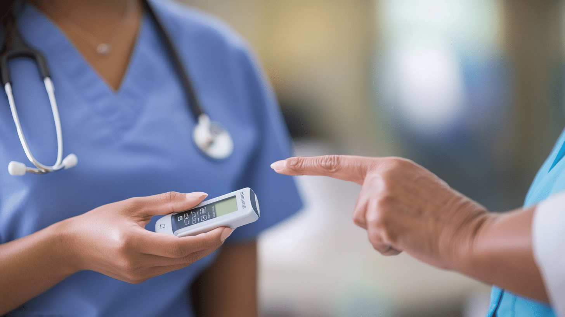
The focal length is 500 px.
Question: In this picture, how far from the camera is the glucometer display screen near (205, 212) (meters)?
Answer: 0.474 m, roughly.

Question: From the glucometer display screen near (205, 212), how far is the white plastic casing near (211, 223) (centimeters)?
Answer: Close to 1.7 cm.

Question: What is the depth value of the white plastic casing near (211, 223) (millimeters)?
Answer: The white plastic casing near (211, 223) sits about 461 mm away.

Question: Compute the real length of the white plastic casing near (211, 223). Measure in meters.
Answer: 0.098 m or so.

